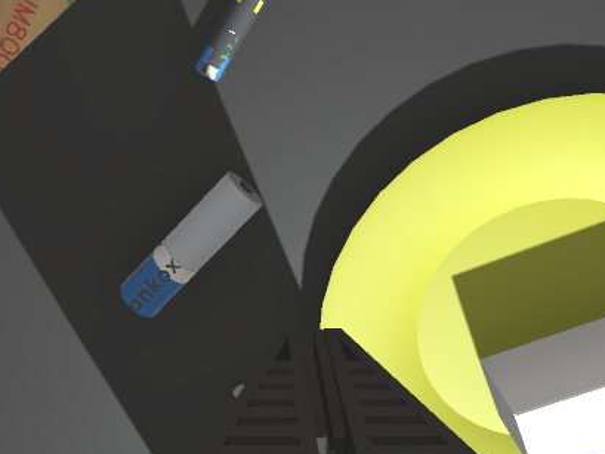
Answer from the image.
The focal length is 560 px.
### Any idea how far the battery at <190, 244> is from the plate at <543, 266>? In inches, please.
5.6

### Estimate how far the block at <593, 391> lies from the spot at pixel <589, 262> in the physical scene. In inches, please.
2.0

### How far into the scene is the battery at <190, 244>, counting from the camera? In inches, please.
8.3

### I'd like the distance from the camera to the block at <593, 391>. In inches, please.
8.6

